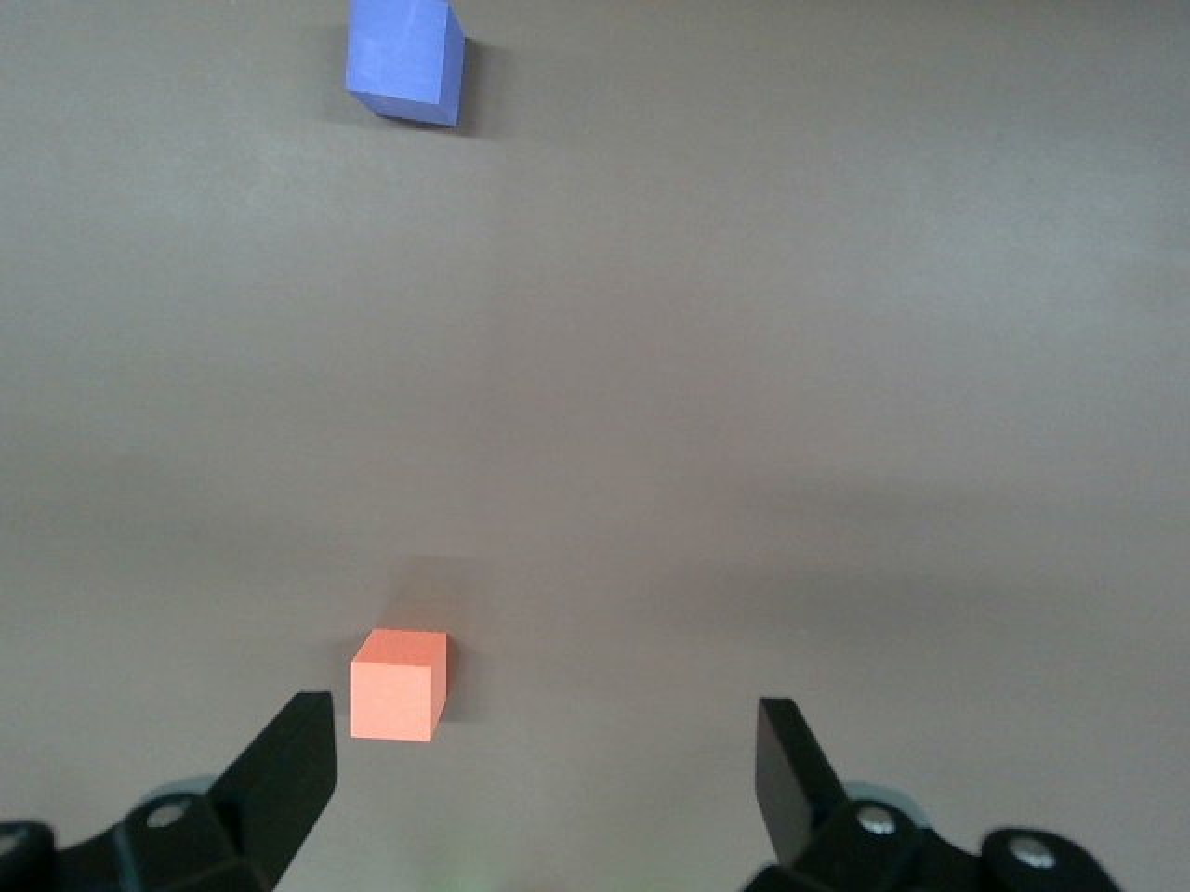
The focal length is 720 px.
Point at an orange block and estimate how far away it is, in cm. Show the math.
Pixel: (400, 686)
Edges: (396, 741), (401, 630)
Size in the image = √((401 - 396)² + (741 - 630)²) = 111 px
True size ≈ 8.5 cm
Depth = focal length × true size / size in the image = 720 × 8.5 / 111 = 55.1 cm
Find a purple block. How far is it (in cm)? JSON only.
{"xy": [404, 62], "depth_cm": 44.8}
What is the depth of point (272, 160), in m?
0.514
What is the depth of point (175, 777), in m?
0.612
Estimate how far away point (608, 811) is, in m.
0.624
